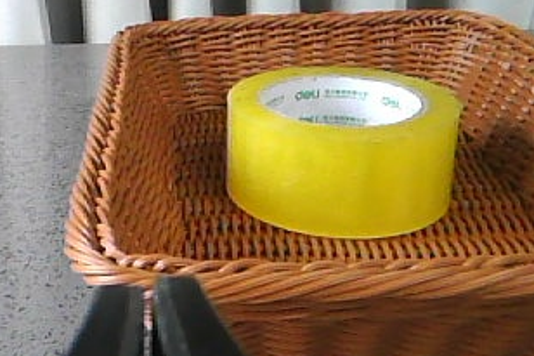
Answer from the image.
Q: How wide is the tape where the fingers would close on it? Use centimeters.
A: 10.6
Q: At what distance from the camera does the tape appear? Use centimeters.
A: 37.6
